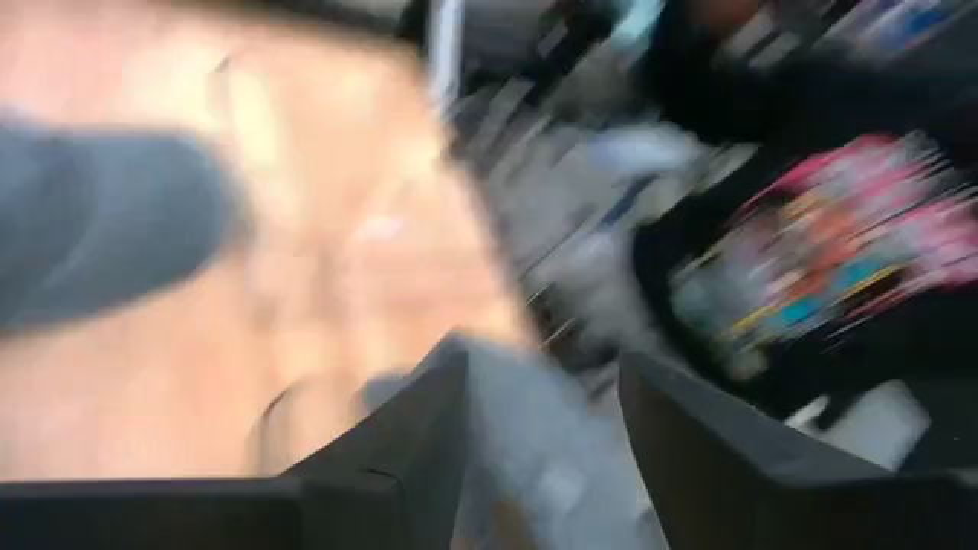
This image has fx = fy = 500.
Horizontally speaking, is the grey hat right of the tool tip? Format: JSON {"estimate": false}
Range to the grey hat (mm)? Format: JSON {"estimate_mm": 307}
